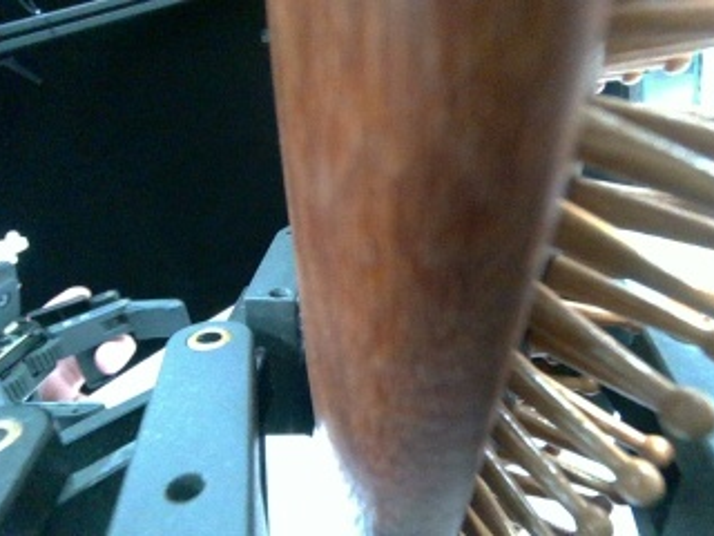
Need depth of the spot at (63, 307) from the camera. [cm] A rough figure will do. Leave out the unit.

33

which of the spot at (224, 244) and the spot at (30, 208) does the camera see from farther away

spot at (224, 244)

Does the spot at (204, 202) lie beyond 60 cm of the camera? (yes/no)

Yes

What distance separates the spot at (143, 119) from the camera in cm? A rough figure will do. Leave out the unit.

108

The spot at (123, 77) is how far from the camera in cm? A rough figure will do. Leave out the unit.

103

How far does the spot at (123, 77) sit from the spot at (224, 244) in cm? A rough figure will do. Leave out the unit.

43

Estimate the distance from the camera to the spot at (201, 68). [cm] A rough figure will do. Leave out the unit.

109

